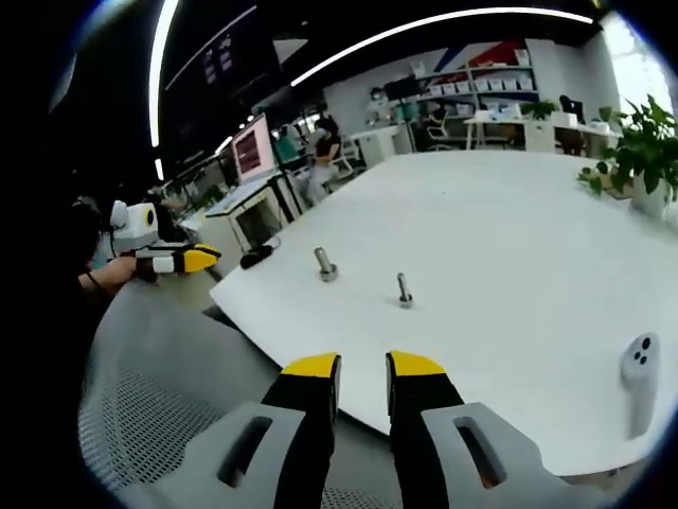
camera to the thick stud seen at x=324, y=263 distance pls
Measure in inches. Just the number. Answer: 16.6
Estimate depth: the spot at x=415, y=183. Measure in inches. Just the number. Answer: 29.2
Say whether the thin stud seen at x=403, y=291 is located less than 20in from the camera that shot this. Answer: yes
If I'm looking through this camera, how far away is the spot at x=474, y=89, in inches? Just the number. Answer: 139.1
